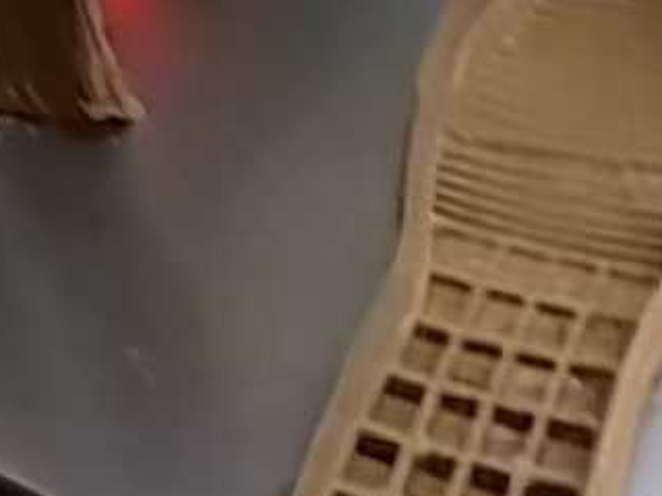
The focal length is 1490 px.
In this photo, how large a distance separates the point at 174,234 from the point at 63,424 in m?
0.090

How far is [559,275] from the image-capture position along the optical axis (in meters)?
0.448

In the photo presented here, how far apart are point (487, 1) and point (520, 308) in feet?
0.419

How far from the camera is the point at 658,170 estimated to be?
0.472 metres

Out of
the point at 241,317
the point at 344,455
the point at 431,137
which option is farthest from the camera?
the point at 241,317

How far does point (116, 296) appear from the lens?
23.67 inches

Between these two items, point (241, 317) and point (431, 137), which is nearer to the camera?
point (431, 137)

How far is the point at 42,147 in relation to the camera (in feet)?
1.828

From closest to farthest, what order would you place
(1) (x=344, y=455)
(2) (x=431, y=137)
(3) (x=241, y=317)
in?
(1) (x=344, y=455)
(2) (x=431, y=137)
(3) (x=241, y=317)

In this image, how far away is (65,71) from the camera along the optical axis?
0.495 m

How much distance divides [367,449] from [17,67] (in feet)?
0.605

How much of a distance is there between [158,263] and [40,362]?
2.35 inches

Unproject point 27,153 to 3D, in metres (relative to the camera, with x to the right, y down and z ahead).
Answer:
(-0.108, -0.033, 0.554)

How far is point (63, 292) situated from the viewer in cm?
58.9

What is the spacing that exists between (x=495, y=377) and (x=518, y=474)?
1.40 inches

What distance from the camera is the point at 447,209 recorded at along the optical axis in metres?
0.473

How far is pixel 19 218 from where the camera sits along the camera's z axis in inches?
22.28

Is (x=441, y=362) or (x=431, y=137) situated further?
(x=431, y=137)

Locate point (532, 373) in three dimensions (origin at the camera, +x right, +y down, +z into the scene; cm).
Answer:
(5.8, 3.6, 42.4)

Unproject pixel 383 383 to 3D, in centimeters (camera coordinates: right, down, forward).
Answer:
(1.5, 3.9, 42.6)

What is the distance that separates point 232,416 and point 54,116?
167 millimetres

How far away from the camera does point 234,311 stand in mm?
618
